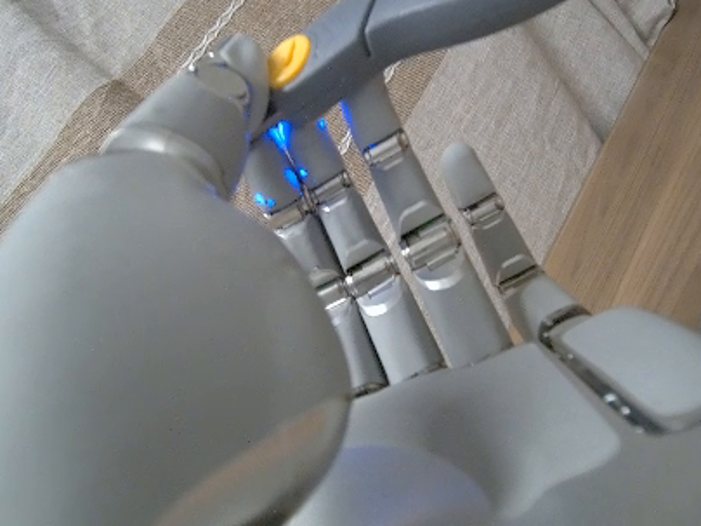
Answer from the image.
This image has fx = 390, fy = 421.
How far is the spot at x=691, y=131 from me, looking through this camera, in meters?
Depth: 0.360m.
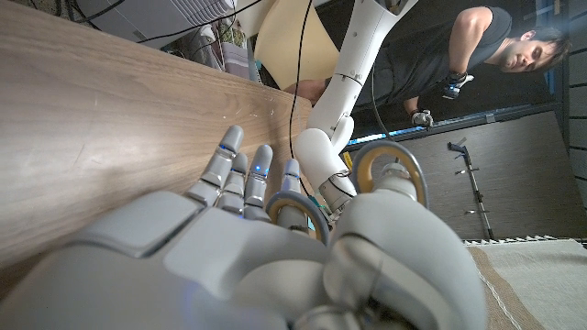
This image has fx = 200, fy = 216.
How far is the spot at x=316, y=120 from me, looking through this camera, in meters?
Depth: 0.406m.
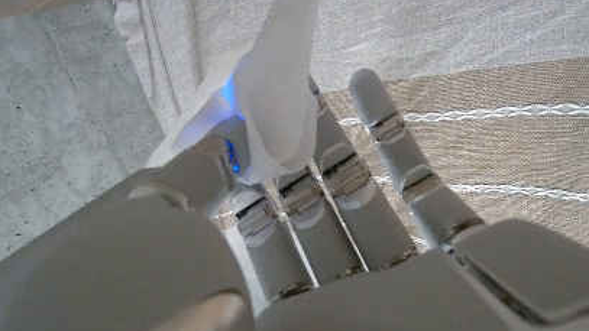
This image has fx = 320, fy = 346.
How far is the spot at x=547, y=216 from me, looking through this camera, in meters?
Depth: 0.433m.
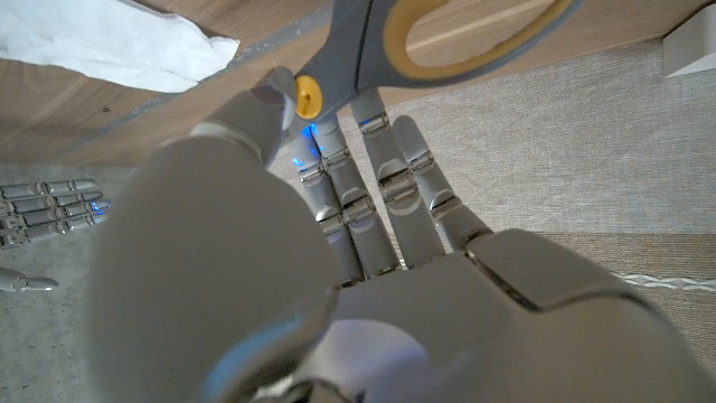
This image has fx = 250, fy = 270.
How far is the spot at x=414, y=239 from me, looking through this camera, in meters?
Depth: 0.100m.
